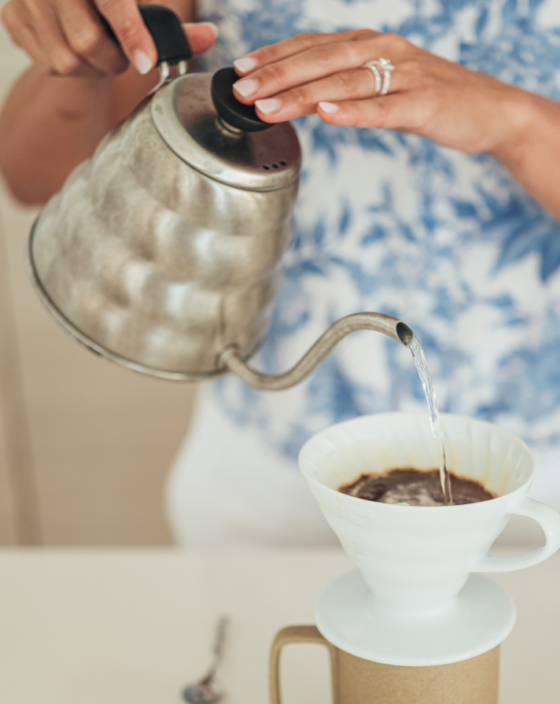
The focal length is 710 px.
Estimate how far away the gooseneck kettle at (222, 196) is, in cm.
51.9
